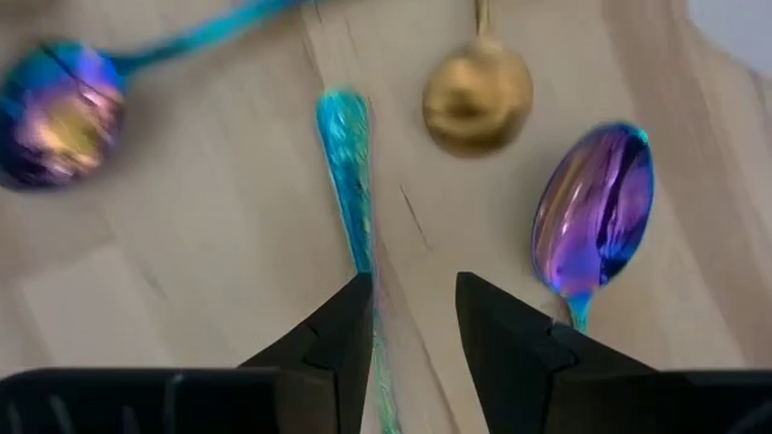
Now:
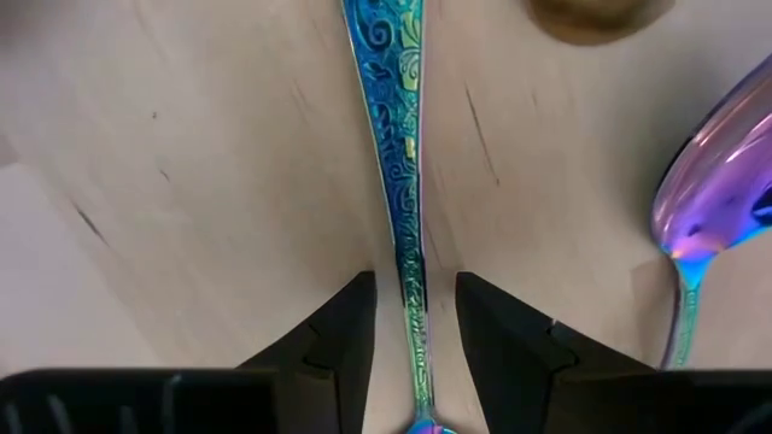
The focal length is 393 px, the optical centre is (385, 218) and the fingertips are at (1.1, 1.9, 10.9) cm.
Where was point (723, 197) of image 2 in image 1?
[574, 246]
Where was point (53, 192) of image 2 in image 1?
[132, 264]
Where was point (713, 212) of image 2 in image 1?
[570, 256]
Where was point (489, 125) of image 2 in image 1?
[420, 212]
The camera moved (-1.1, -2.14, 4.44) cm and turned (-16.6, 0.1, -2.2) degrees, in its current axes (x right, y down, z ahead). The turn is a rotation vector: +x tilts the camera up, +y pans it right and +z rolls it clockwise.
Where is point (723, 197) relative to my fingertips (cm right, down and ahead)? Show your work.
Match in image 1: (574, 246)
Lens distortion: small
With the camera's turn undone = (574, 246) rotated by (16.6, -0.1, 2.2) degrees = (578, 138)
Parallax in x = 578 - 723 = -145 px
Pixels from centre = 578 - 385 = 193 px
Depth = (focal length * move right - pixels from centre * move ahead) / parallax = (393 * (-1.1) - 193 * 4.44) / (-145) = (-432.3 - 856.92) / (-145) = -1289.22 / (-145) = 8.9 cm
Right of the camera = (x - centre x) * depth / focal length = (723 - 385) * 8.9 / 393 = 7.7 cm
Down from the camera = (y - centre y) * depth / focal length = (197 - 218) * 8.9 / 393 = -0.5 cm
From the fingertips = (right, down, depth) - fingertips = (7.7, -0.5, 8.9) - (1.1, 1.9, 10.9) = (6.6, -2.4, -2.0) cm
Would the fingertips close on that exact spot? no
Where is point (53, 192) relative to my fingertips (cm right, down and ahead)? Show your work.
Match in image 1: (132, 264)
Lens distortion: small
With the camera's turn undone = (132, 264) rotated by (16.6, -0.1, 2.2) degrees = (129, 139)
Parallax in x = 129 - 53 = 76 px
Pixels from centre = 129 - 385 = -256 px
Depth = (focal length * move right - pixels from centre * move ahead) / parallax = (393 * (-1.1) - (-256) * 4.44) / 76 = (-432.3 - (-1136.64)) / 76 = 704.34 / 76 = 9.3 cm
Right of the camera = (x - centre x) * depth / focal length = (53 - 385) * 9.3 / 393 = -7.9 cm
Down from the camera = (y - centre y) * depth / focal length = (192 - 218) * 9.3 / 393 = -0.6 cm
From the fingertips = (right, down, depth) - fingertips = (-7.9, -0.6, 9.3) - (1.1, 1.9, 10.9) = (-9.0, -2.5, -1.6) cm
Would the fingertips close on that exact spot? no
